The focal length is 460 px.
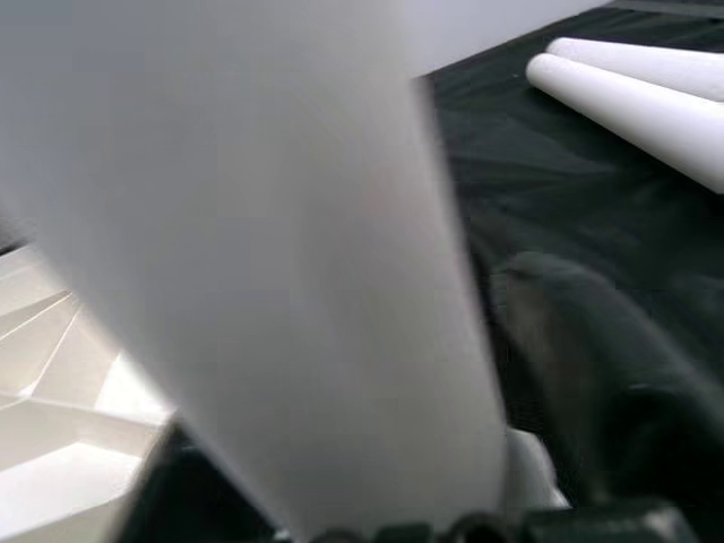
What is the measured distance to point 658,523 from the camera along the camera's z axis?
0.05 m

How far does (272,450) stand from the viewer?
0.217 feet

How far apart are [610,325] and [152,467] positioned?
0.222ft

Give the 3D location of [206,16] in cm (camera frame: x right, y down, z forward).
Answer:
(-1.5, -2.4, 4.4)

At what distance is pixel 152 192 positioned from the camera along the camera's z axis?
0.05 m

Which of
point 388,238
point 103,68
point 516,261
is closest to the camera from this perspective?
point 103,68

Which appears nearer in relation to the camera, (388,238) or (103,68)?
(103,68)

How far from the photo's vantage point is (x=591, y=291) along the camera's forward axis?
0.238 feet

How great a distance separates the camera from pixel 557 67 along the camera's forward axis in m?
0.51

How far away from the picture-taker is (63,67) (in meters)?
0.04

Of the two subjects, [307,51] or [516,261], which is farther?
[516,261]

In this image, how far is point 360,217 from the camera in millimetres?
61

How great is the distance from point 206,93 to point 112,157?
0.042 feet

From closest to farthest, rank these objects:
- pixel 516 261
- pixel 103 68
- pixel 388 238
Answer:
pixel 103 68 < pixel 388 238 < pixel 516 261

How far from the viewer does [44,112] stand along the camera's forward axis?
0.152 ft

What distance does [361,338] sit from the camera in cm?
6.8

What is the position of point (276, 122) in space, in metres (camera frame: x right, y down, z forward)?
(-0.010, -0.016, 0.051)

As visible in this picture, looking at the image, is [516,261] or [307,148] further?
[516,261]

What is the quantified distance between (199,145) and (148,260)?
0.051 feet

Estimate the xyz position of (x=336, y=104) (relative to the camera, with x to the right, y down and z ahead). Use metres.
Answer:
(-0.003, -0.019, 0.053)

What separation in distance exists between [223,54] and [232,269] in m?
0.02

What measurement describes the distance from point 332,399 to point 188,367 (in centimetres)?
2.1
